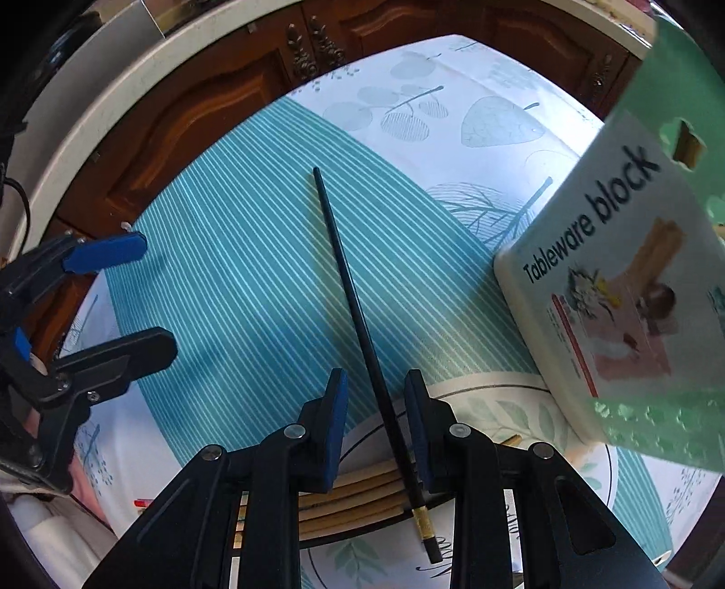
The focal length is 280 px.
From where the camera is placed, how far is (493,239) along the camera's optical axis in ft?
0.448

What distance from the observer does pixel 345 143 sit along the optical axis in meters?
0.158

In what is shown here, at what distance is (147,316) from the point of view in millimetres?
145

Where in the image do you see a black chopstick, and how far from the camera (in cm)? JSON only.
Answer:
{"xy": [358, 317], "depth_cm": 13.2}

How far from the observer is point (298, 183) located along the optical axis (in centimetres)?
15.4

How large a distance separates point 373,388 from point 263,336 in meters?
0.062

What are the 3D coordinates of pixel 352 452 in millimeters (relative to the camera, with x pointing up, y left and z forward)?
(-68, 10, 120)

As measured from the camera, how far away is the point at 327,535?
0.359 feet

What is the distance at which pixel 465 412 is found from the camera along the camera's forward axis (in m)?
0.120

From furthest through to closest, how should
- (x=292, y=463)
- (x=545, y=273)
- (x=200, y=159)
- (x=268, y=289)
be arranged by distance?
(x=200, y=159)
(x=268, y=289)
(x=545, y=273)
(x=292, y=463)

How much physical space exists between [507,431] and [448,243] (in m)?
0.100

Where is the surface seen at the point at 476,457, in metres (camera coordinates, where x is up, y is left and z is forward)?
(-0.039, -0.027, 0.063)

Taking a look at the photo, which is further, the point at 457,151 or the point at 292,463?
the point at 457,151

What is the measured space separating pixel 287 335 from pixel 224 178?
0.128 metres

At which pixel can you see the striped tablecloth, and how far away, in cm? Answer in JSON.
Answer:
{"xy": [235, 272], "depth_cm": 14.4}

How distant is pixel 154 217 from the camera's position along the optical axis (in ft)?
0.535

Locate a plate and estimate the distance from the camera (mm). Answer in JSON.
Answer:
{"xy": [534, 399], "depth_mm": 118}

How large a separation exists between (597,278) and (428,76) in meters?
0.224

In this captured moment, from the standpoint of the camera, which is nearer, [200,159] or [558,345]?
[558,345]

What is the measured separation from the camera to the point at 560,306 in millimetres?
84
